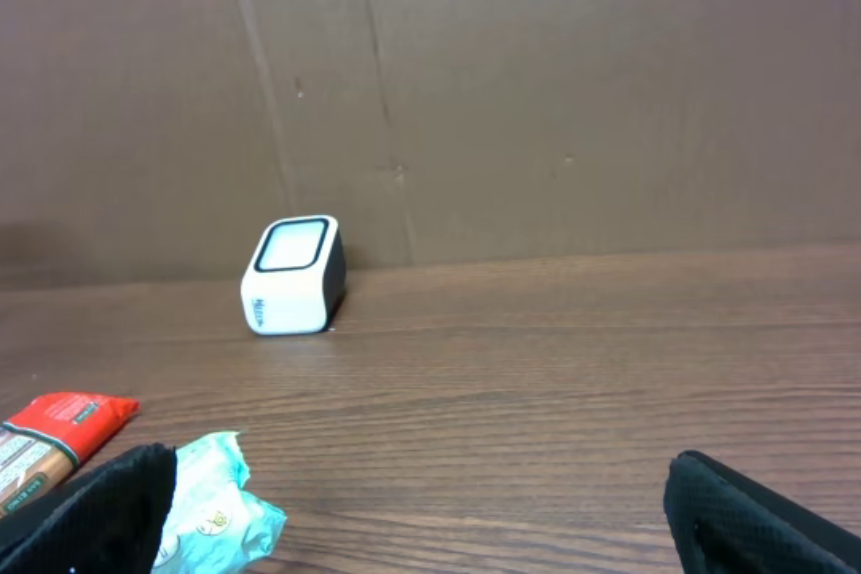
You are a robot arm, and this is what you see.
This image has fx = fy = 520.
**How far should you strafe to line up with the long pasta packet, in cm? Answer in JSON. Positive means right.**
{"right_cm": -27.9}

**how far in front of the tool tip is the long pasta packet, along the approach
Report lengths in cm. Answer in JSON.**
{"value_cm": 22.3}

